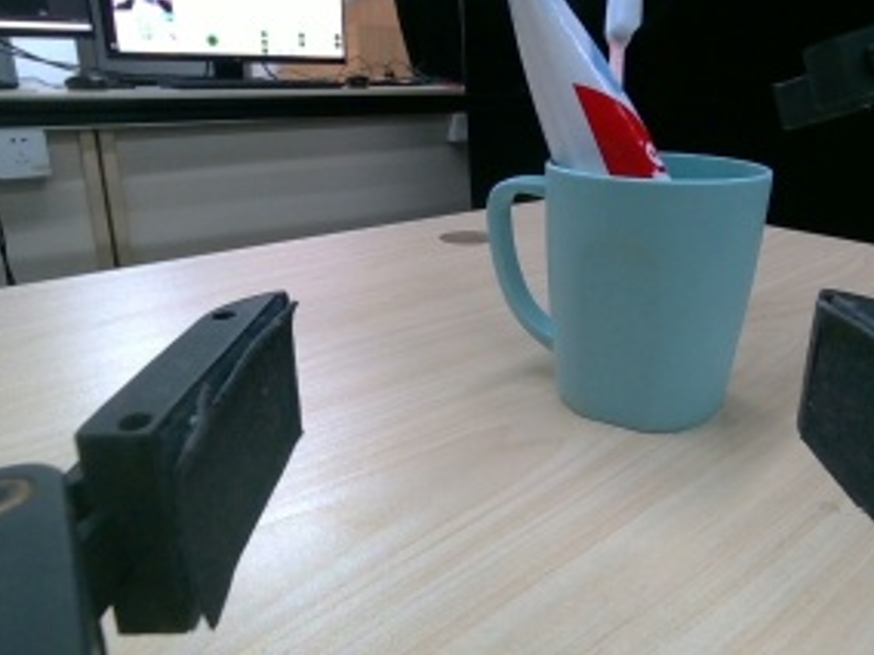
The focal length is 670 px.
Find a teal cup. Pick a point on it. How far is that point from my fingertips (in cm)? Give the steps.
Where the fingertips would meet: at (540, 330), depth ≈ 11.4 cm
Teal cup: at (653, 241), depth ≈ 24.3 cm
Forward = object depth - fingertip depth = 24.3 - 11.4 = 12.9 cm
Right of the fingertips ≈ 5.2 cm
Down from the fingertips ≈ -2.4 cm
Distance = √(forward² + right² + down²) = √(12.9² + 5.2² + (-2.4)²) = 14.1 cm
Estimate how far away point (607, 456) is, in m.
0.247
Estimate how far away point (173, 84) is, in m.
1.234
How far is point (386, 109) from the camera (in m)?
1.296
